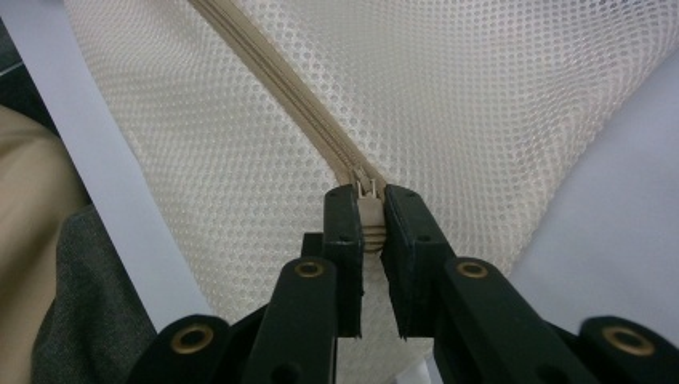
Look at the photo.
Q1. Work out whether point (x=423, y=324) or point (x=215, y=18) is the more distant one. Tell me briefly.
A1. Point (x=215, y=18) is the farther one.

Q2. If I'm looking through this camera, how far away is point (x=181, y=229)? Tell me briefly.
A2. It's 5.4 in away.

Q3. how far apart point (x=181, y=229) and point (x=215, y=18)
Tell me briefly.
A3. Looks like 3.4 in.

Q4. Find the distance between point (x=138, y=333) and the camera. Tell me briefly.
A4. I'd estimate 7.3 in.

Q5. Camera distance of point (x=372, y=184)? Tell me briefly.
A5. 3.8 in or so.

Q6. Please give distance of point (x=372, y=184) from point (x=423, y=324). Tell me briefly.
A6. roughly 1.5 in

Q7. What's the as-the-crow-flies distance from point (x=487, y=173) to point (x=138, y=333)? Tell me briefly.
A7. ~7.6 in

